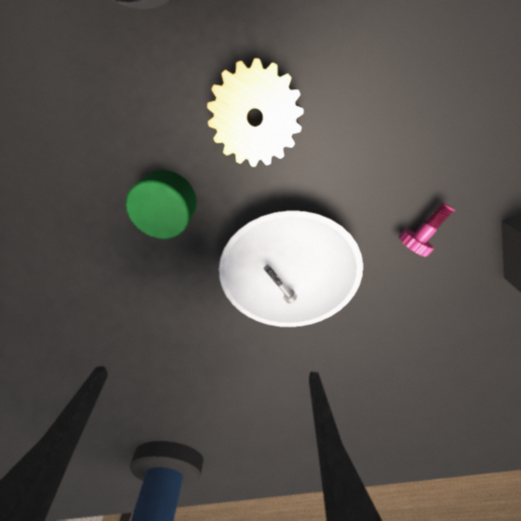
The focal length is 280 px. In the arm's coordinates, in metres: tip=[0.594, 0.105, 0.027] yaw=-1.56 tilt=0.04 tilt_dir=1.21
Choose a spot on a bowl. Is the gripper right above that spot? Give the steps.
Bowl: pixel (297, 261)
Spot straight below the gripper: (225, 292)
Offset right in the picture ≈ 0.045 m
Offset up in the picture ≈ 0.016 m
Picture right, in the arm's axes = (cos(yaw), sin(yaw)) = (cos(-1.56), sin(-1.56)) = (0.011, -1.000)
Picture up, in the arm's axes = (-sin(yaw), cos(yaw)) = (1.000, 0.011)
Move = offset right * picture right + offset up * picture up = 0.045 * (0.011, -1.000) + 0.016 * (1.000, 0.011) = (0.016, -0.045) m
Goal = tip + move = (0.594, 0.105) + (0.016, -0.045) = (0.610, 0.060) m
Length of the move = sqrt(0.016^2 + (-0.045)^2) = 0.048 m
Lined up (within 0.02 m)? 0.048 >= 0.02, so no
